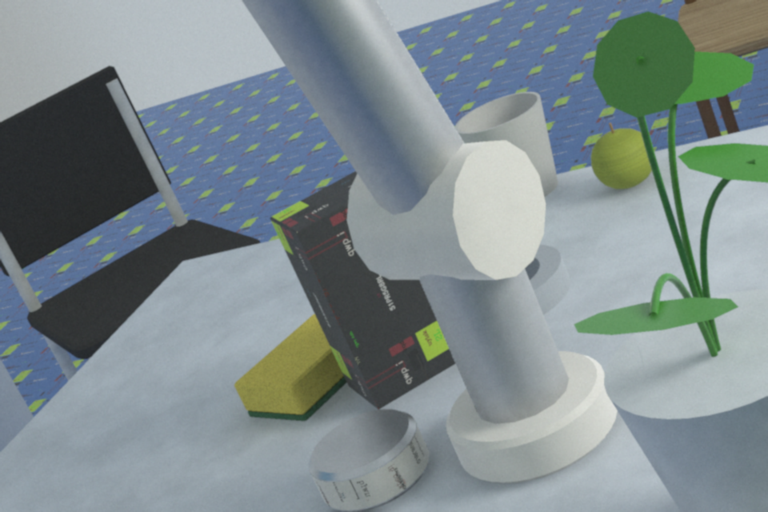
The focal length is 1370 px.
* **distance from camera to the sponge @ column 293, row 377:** 44.8 inches
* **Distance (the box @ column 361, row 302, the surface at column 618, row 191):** 13.8 inches
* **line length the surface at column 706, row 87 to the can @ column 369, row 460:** 14.7 inches
